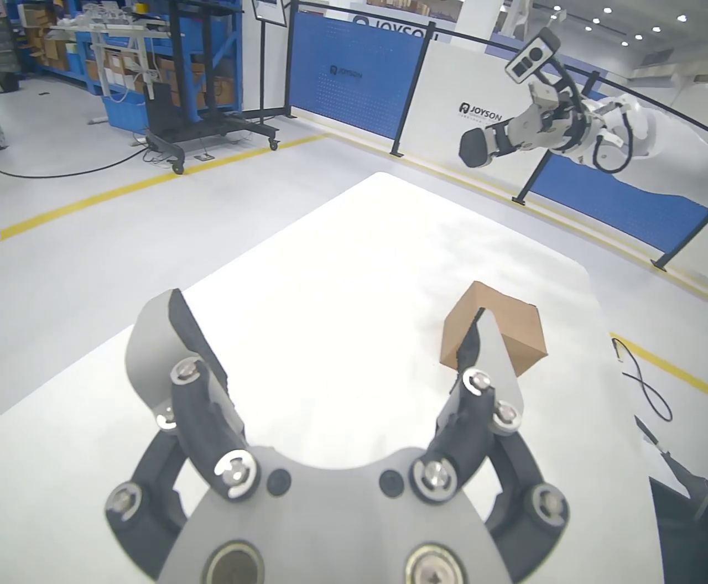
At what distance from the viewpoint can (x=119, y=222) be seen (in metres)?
1.33

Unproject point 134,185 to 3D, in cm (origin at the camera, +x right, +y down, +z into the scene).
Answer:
(-127.1, -69.5, 158.8)

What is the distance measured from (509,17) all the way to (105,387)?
414.5 cm

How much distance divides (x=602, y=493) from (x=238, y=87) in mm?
3439

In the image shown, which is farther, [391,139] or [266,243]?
[391,139]

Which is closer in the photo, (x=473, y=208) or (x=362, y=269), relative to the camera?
(x=362, y=269)

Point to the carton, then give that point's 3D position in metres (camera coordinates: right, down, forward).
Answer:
(517, 332), at (0.192, 0.038, 0.277)

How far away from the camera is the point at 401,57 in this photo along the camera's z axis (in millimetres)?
2486

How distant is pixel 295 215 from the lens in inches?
66.40

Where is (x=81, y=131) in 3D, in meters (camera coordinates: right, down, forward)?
(-2.150, -1.382, 2.020)

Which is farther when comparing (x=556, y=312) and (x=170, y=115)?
(x=170, y=115)

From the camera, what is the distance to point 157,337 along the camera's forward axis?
8.1 centimetres

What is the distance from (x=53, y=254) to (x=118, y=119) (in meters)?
1.77

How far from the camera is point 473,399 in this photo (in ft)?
0.25

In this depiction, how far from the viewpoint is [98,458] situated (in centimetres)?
18.6

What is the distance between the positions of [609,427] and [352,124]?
11.708ft

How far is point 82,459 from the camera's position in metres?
0.18

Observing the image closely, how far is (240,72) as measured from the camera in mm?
2444
